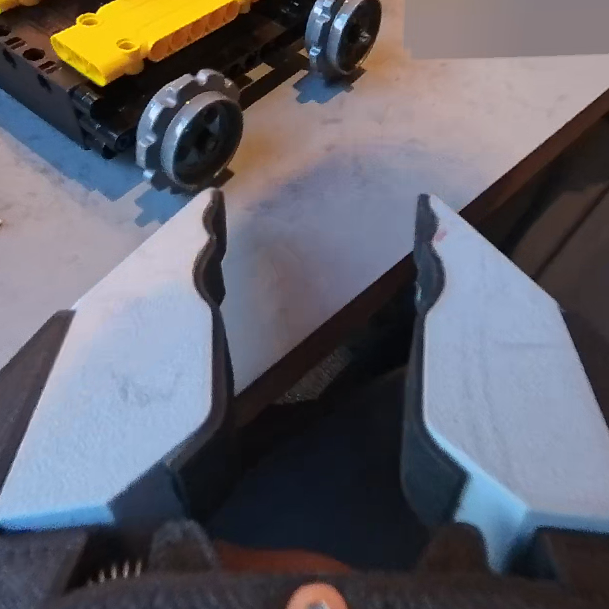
(1) I need to know: is the surface at 177,472 over 4 cm from the camera? (yes/no)
Solution: yes
(2) camera to the surface at 147,306 distance pls
Answer in centimeters.
Solution: 9.4 cm
(3) Is the surface at 77,12 nearer than 30 cm to the camera or not? (yes/no)
Solution: yes
(4) Which is at a greater distance from the camera, the surface at 404,548 or the surface at 125,286?
Solution: the surface at 404,548
(5) How much is the distance from the surface at 404,548 to the surface at 77,12? Answer in centimeters.
Solution: 22.3 cm
(6) Give me the depth of the surface at 66,332. Answer in centimeters.
Solution: 9.0 cm
(7) Please tell me the depth of the surface at 116,113 as seen from the camera. Answer in centimeters.
Solution: 16.0 cm
(8) Distance, the surface at 177,472 to the surface at 66,332? Answer in centimeters.
Solution: 3.4 cm
